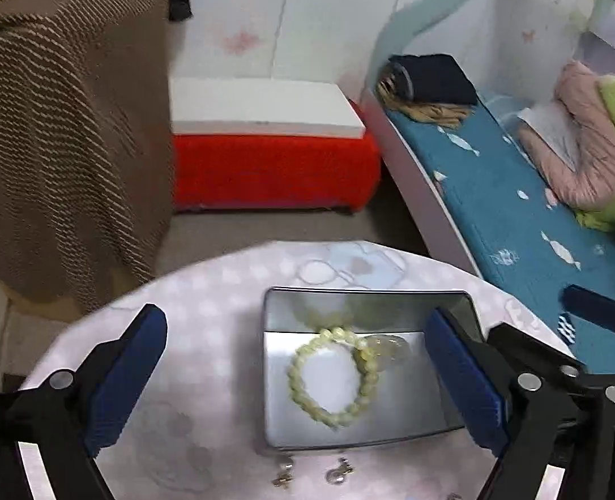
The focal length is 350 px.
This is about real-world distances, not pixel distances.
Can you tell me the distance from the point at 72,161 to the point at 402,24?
3.797 feet

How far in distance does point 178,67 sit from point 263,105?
35.4cm

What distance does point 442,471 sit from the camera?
0.21 meters

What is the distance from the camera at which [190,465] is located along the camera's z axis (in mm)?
183

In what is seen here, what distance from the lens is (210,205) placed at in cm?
111.2

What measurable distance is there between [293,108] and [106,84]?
0.70 metres

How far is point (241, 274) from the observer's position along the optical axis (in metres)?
0.28

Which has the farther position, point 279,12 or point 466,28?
point 466,28

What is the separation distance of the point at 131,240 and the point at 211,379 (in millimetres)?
404

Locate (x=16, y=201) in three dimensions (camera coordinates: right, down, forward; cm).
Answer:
(-49.6, -6.7, 43.6)

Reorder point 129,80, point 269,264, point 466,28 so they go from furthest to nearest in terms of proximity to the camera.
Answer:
point 466,28
point 129,80
point 269,264

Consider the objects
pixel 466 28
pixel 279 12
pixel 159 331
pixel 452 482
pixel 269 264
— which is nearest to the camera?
pixel 159 331

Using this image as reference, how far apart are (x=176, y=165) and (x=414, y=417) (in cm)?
92.3

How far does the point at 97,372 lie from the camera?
0.07 m

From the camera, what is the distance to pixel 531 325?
30.1 cm

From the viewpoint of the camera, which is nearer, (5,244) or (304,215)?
(5,244)

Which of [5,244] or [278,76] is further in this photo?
[278,76]

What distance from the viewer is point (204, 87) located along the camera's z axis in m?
1.03

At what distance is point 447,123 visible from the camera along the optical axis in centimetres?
108.4

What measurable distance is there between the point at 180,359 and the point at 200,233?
95.5 cm

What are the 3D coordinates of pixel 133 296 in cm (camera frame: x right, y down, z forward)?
(-13.3, 3.9, 24.3)

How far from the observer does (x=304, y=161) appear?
1050 mm

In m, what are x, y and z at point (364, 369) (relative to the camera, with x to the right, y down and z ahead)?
(0.042, 0.089, 0.245)
